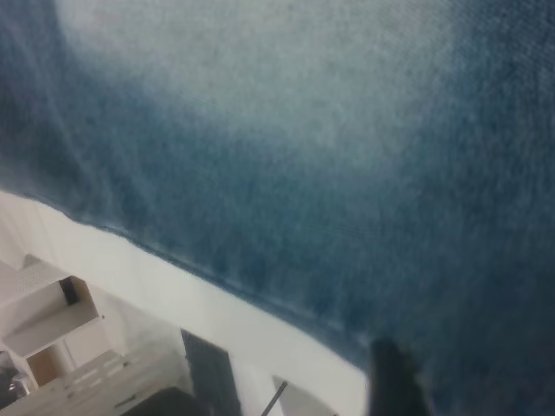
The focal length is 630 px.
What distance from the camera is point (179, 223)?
0.769 ft

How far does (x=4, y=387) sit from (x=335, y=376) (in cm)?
346.6

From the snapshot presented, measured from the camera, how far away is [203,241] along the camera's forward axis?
8.85 inches

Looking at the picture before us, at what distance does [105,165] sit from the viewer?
0.26 metres

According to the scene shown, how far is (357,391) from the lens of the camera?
20.6 centimetres

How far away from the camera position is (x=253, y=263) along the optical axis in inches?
8.11

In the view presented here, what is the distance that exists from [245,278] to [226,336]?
0.198 feet

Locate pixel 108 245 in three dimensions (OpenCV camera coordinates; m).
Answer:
(-0.088, 0.019, 0.330)

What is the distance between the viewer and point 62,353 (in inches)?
124.31

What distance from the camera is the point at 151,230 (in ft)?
0.83

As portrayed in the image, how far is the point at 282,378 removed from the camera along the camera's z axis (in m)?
0.24

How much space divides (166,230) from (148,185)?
0.02 meters

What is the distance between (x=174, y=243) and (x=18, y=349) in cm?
321.1

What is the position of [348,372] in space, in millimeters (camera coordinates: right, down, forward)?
(23, 54, 205)

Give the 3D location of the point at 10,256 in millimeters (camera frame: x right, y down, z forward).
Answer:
(-218, 40, 523)

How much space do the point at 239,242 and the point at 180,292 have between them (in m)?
0.08

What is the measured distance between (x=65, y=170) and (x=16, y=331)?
10.689 ft

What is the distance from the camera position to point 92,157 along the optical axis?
10.57 inches
